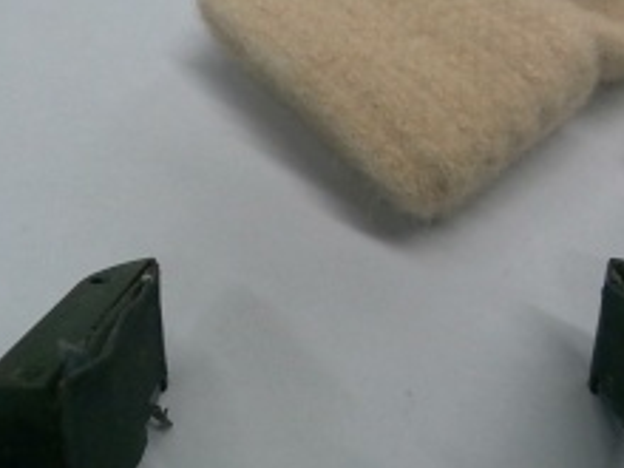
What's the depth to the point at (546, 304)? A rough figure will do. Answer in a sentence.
That's 11 cm.
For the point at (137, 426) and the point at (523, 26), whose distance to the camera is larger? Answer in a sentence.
The point at (523, 26) is farther.
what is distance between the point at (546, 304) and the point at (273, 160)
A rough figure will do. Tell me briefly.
roughly 6 cm
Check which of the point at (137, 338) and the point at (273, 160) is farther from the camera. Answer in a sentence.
My answer is the point at (273, 160).
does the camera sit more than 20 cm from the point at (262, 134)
no
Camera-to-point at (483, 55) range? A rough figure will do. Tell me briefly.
Looks like 12 cm.
